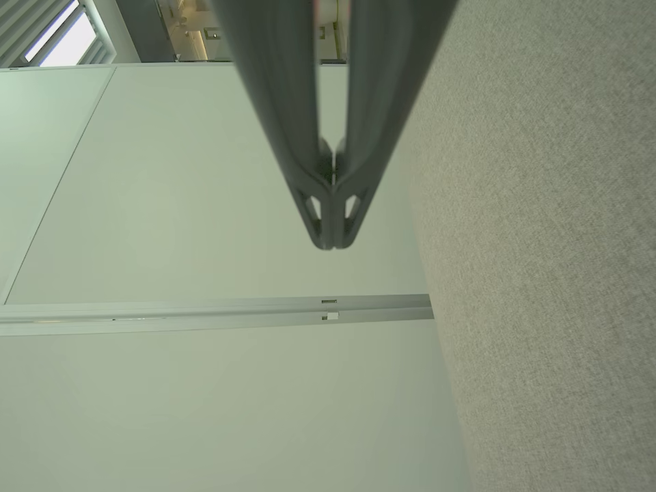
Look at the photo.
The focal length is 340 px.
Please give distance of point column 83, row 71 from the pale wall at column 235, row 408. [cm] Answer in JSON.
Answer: {"answer_cm": 125.4}
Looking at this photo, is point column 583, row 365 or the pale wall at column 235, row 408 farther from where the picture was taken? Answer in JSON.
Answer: {"answer": "pale wall at column 235, row 408"}
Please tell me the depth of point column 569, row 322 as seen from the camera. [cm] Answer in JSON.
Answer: {"answer_cm": 17.8}
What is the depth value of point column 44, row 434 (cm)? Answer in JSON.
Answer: {"answer_cm": 57.4}
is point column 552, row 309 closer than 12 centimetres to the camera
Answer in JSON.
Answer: {"answer": false}
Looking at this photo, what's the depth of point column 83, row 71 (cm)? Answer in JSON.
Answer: {"answer_cm": 116.3}
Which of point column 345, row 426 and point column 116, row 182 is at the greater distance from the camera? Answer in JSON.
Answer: {"answer": "point column 116, row 182"}
